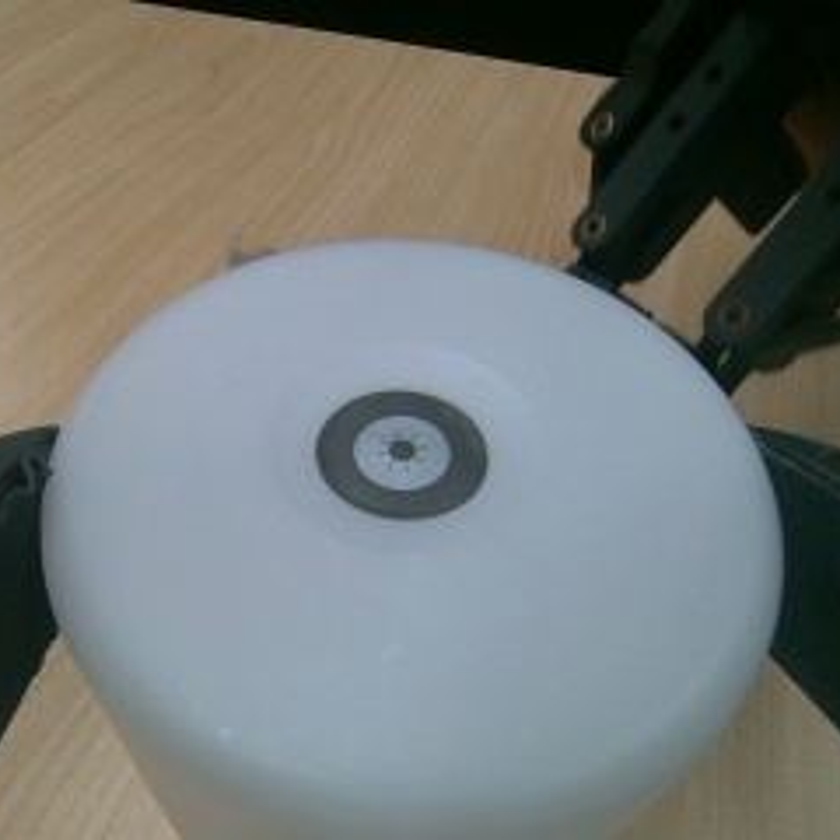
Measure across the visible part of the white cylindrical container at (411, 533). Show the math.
Real size ~ 6.9 cm
Edge pixels: (47, 540), (778, 540)
Size in the image = 778 - 47 = 731 px
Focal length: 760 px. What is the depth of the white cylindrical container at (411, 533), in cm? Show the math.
Distance = focal length * real size / size in the image = 760 * 6.9 / 731 = 7.2 cm
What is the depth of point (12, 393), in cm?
26.3
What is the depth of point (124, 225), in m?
0.329
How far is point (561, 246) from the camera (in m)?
0.314
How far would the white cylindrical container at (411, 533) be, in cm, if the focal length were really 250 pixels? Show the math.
Distance = focal length * real size / size in the image = 250 * 6.9 / 731 = 2.4 cm
